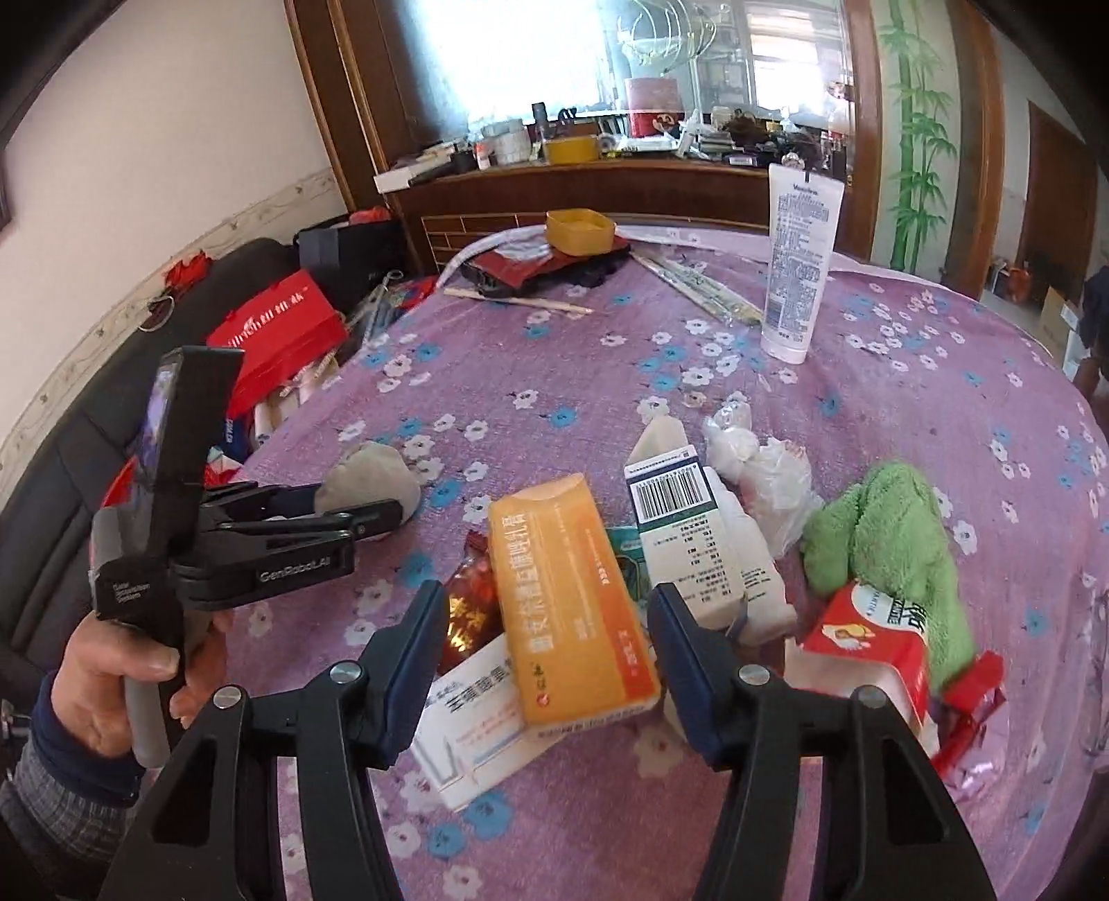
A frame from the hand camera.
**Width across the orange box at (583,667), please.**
0.045 m.

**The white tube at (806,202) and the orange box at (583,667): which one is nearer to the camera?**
The orange box.

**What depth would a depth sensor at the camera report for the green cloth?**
0.148 m.

